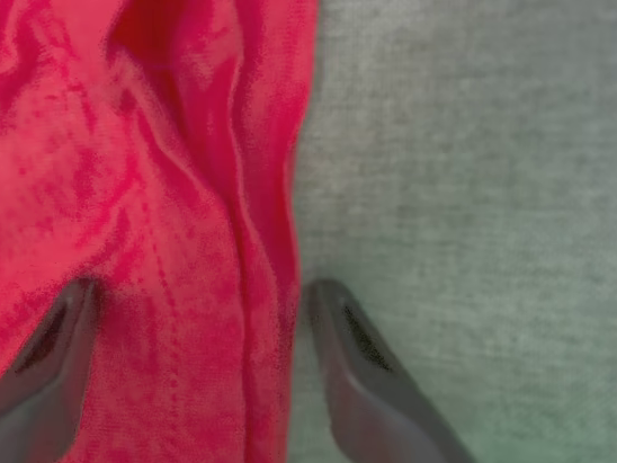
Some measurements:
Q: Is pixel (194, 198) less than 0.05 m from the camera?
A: no
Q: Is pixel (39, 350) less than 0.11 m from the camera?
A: yes
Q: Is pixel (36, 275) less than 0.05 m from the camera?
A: no
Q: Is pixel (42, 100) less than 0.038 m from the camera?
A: no
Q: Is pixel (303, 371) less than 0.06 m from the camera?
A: no
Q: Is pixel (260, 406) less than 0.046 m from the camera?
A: no
